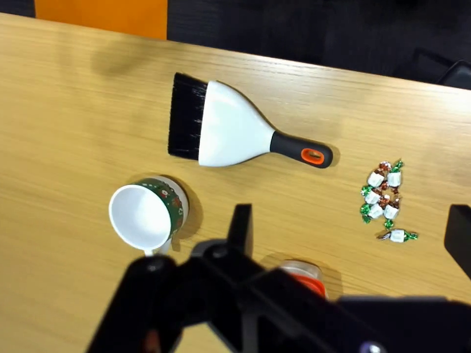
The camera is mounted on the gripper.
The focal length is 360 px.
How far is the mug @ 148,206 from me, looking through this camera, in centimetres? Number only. 68.5
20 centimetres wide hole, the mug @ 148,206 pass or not Yes.
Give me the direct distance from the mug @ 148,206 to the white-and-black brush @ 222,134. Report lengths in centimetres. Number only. 21.2
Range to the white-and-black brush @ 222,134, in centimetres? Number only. 61.5
